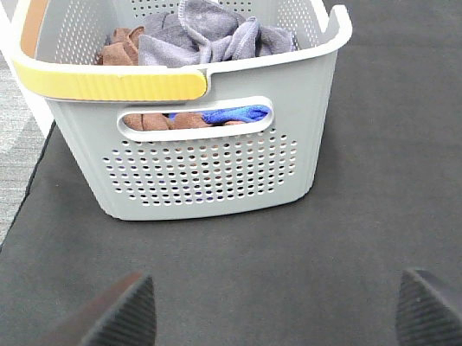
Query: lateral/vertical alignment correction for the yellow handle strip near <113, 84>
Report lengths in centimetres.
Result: 10.8 cm to the left / 3.5 cm up.
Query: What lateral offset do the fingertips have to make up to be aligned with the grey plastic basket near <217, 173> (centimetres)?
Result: 4.9 cm to the left.
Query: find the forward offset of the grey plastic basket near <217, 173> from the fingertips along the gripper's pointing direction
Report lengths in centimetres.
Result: About 27.0 cm.
